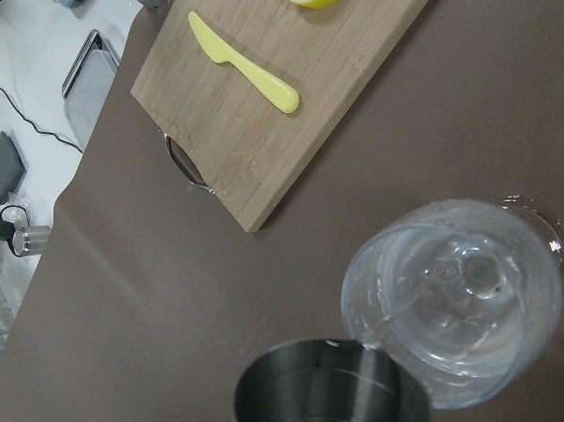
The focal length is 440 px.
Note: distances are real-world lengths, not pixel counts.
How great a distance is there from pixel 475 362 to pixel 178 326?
41.4cm

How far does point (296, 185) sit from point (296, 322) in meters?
0.130

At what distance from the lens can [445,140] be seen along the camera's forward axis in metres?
0.328

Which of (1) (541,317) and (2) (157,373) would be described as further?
(2) (157,373)

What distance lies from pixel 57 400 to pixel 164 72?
0.537 metres

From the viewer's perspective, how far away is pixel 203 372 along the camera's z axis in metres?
0.489

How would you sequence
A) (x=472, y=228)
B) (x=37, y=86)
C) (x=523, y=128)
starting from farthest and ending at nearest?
1. (x=37, y=86)
2. (x=523, y=128)
3. (x=472, y=228)

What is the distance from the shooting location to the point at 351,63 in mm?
353

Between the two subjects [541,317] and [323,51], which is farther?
[323,51]

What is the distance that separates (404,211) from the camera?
35.0cm

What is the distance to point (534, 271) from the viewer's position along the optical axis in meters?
0.163

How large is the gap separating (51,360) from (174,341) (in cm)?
29.9

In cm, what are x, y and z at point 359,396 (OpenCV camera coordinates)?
(3.1, 7.4, 17.4)

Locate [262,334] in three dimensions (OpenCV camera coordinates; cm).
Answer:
(-1.9, 12.4, 43.8)

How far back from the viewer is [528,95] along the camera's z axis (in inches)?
11.63

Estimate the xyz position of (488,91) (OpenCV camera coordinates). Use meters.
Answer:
(0.148, -0.086, 0.310)

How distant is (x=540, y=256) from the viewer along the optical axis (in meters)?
0.171

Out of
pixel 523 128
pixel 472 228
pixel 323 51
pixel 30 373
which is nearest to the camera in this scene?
pixel 472 228

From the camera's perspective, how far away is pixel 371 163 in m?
0.364

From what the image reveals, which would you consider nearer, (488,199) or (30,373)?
(488,199)

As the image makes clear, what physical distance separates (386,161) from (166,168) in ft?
0.884

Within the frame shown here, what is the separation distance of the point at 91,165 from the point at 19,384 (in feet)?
1.439

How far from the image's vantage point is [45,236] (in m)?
0.856
